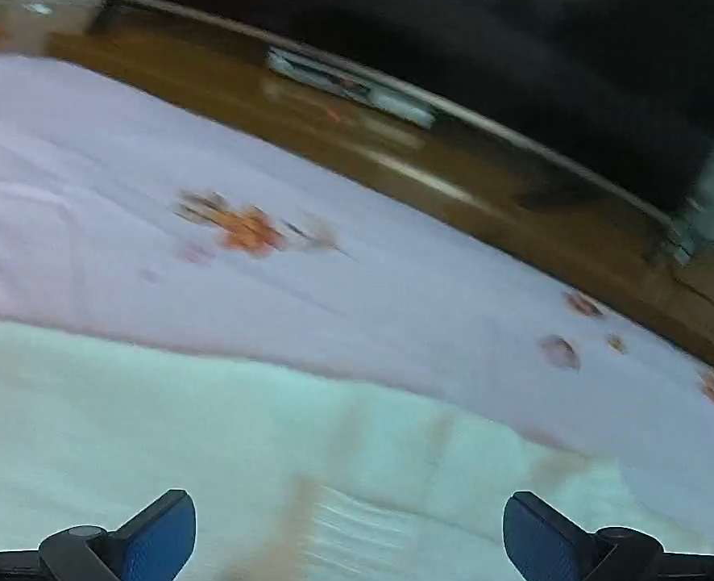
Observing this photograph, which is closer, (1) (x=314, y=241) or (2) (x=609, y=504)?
(2) (x=609, y=504)

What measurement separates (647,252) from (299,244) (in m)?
0.66

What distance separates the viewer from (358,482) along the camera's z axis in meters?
0.24

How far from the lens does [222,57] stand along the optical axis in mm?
957

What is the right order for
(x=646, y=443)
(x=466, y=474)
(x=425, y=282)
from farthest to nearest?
(x=425, y=282), (x=646, y=443), (x=466, y=474)

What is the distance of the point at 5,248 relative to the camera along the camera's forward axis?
289 mm

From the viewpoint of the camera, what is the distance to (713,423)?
385 mm

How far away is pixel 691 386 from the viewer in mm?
412

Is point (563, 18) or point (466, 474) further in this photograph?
point (563, 18)

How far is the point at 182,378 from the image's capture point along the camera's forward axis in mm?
264

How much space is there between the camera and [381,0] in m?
0.83

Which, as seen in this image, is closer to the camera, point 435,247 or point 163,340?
point 163,340

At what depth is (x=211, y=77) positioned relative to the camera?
878 millimetres

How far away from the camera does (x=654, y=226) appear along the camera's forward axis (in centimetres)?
95.2

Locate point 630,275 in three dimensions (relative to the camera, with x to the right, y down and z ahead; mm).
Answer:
(366, -27, 753)

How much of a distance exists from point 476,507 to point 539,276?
0.843 feet

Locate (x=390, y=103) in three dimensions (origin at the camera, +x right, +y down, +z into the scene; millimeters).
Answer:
(52, -292, 911)

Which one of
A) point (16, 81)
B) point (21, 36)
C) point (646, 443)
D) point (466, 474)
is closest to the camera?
point (466, 474)

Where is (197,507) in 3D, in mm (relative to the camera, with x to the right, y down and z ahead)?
(-61, 81, 214)

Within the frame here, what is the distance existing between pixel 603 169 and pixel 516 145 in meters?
0.17

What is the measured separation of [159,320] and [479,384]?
0.581 ft

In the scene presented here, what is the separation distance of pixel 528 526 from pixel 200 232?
11.15 inches

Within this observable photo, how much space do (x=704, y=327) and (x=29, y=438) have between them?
0.79 metres
